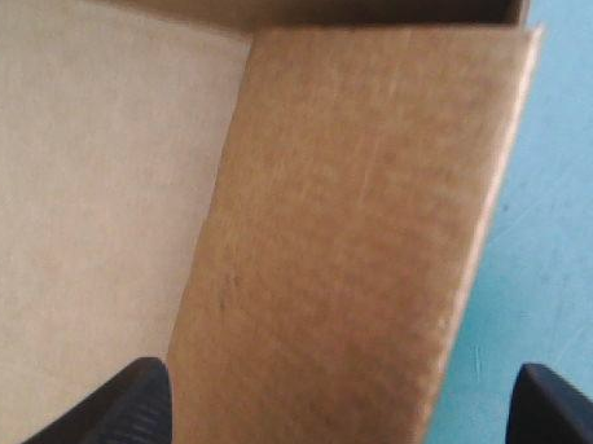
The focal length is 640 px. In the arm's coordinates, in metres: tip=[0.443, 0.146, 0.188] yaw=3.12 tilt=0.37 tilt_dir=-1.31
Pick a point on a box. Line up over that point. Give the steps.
Box: at (77, 87)
Where the gripper would land: (366, 330)
Gap right in the picture ≈ -0.104 m
Gap up in the picture ≈ 0.084 m
Picture right, in the arm's axes = (cos(yaw), sin(yaw)) = (cos(3.12), sin(3.12)) = (-1.000, 0.022)
Picture up, in the arm's axes = (-sin(yaw), cos(yaw)) = (-0.022, -1.000)
Move = gap right × picture right + gap up × picture up = -0.104 × (-1.000, 0.022) + 0.084 × (-0.022, -1.000) = (0.102, -0.086) m
Goal = tip + move = (0.443, 0.146) + (0.102, -0.086) = (0.545, 0.060) m
Length of the move = √(0.102² + (-0.086)²) = 0.133 m
Lined up to begin with (within 0.02 m)? 0.133 ≥ 0.02, so no
